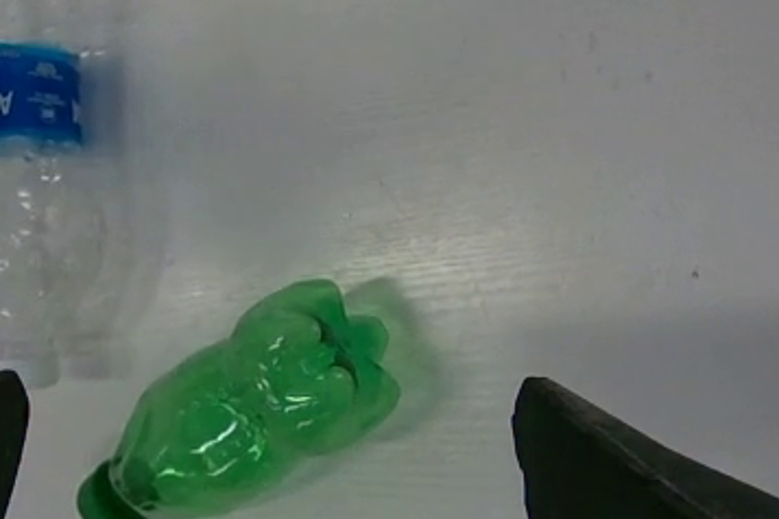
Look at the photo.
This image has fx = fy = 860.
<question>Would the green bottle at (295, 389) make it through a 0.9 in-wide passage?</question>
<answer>no</answer>
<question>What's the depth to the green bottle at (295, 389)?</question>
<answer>29.2 cm</answer>
